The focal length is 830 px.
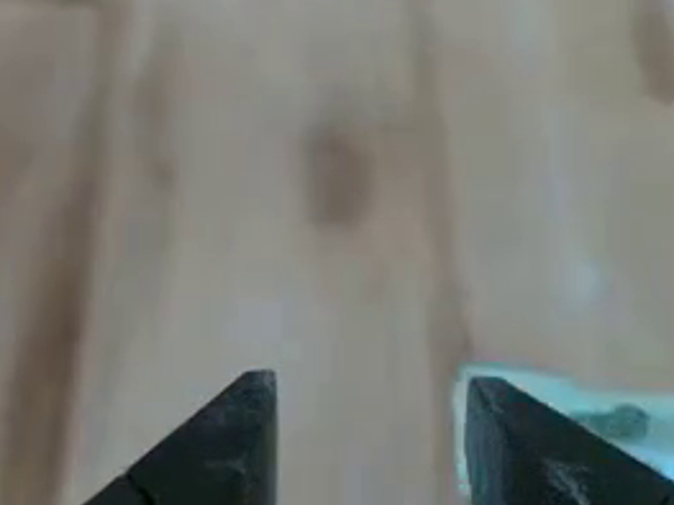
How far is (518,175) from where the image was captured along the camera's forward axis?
249mm

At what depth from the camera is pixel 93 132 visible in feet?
0.78

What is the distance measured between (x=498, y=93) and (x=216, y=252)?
0.10m

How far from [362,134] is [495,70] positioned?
53 mm

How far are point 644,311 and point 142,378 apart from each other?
13.7 centimetres

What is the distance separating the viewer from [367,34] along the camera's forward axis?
0.27m

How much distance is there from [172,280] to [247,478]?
0.476 ft

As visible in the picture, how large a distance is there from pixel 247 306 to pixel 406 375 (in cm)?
4.5

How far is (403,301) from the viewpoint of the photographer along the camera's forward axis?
0.735 feet

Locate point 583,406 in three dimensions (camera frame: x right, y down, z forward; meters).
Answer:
(0.062, 0.039, 0.210)

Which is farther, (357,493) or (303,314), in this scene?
(303,314)

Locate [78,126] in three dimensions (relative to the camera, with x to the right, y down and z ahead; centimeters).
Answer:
(-7.5, -3.6, 23.7)

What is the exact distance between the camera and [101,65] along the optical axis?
0.25 m

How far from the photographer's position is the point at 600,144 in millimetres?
260

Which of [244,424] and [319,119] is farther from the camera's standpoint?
[319,119]

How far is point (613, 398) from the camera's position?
212mm

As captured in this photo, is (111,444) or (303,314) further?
(303,314)

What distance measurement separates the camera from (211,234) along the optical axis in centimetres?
22.6

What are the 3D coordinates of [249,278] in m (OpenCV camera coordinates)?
(-0.024, 0.007, 0.221)

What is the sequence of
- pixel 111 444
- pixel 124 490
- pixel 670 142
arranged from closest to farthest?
pixel 124 490 < pixel 111 444 < pixel 670 142

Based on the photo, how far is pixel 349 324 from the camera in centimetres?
21.9

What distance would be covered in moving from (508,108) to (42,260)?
146 mm

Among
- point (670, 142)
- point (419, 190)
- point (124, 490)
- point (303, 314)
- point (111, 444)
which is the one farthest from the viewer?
point (670, 142)
